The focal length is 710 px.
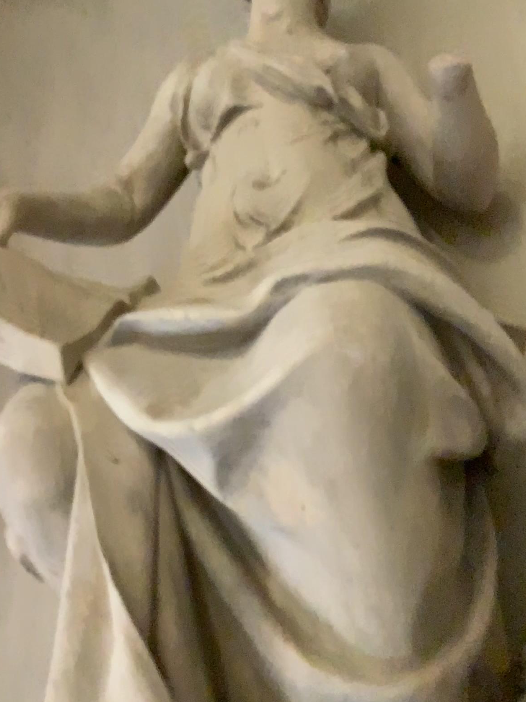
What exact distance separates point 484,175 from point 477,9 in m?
0.90

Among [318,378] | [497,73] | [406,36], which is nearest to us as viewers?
[318,378]

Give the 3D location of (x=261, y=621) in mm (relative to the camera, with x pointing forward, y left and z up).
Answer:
(1181, 3, -442)

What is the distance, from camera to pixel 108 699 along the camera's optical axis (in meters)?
1.11

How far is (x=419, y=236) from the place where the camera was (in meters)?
2.29

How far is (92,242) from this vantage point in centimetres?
212

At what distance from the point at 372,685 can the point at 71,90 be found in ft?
8.93

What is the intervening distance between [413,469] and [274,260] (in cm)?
58

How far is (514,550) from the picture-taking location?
6.69 ft

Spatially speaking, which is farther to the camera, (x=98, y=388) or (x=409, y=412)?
(x=98, y=388)

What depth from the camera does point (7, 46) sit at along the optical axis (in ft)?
9.90

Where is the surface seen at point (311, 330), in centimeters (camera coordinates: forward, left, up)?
(109, -7, 3)

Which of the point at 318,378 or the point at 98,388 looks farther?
the point at 98,388

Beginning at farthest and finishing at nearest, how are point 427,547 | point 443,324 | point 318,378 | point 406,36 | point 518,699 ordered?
1. point 406,36
2. point 518,699
3. point 443,324
4. point 427,547
5. point 318,378

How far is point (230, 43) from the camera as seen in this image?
233 cm

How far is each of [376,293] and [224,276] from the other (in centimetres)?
53

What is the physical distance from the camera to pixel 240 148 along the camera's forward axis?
6.53 ft

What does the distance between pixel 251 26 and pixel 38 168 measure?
3.57 feet

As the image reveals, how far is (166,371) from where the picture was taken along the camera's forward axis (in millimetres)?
1317

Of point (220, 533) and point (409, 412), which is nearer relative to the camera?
point (409, 412)

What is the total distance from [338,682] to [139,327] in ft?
2.47

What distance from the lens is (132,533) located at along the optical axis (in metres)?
1.21

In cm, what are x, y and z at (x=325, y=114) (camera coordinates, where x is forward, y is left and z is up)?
(203, -18, 68)
